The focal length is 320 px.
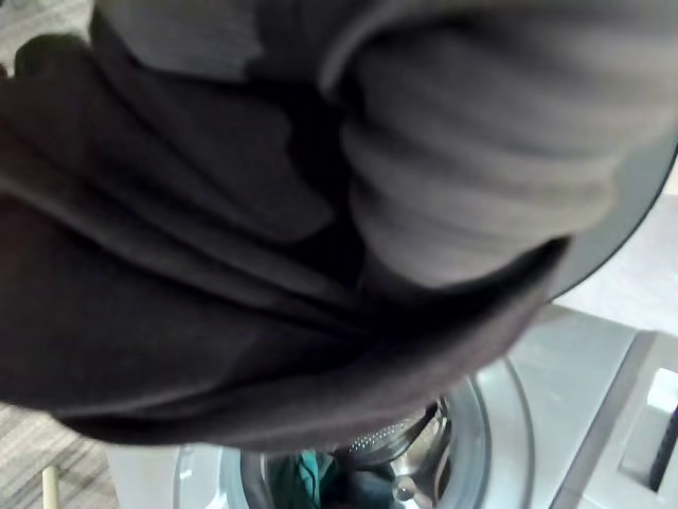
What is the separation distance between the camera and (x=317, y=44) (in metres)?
0.048

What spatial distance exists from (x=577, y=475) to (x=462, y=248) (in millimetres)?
339

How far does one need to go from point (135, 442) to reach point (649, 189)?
1.206 ft

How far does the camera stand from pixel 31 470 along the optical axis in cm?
58.6

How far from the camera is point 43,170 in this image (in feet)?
0.237

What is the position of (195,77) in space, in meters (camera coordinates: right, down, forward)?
(-0.034, -0.041, 0.071)

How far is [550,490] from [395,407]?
31.0 cm

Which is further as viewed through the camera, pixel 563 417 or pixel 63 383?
pixel 563 417

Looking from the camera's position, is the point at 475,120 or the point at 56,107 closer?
the point at 475,120

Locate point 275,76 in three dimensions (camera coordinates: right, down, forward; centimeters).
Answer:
(-1.5, -3.9, 6.7)

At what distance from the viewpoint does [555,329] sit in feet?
1.234

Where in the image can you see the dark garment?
[179,318]

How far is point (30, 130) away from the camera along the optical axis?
0.075m

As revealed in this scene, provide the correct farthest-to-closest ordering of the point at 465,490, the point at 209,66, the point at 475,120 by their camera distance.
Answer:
the point at 465,490 > the point at 209,66 > the point at 475,120

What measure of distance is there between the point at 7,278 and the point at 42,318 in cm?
1.3

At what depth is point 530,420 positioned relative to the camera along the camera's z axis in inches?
12.82

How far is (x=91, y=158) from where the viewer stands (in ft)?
0.245

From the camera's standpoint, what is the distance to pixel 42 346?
72 millimetres
